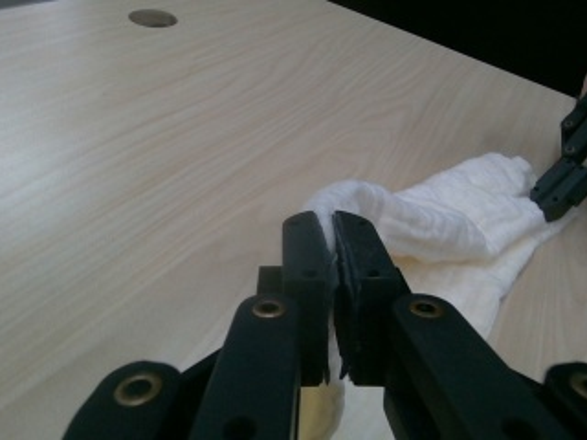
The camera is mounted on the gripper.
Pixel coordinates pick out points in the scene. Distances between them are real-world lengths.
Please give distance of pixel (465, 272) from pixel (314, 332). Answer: around 182 mm
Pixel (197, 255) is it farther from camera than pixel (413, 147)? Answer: no
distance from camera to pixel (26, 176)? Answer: around 233 mm
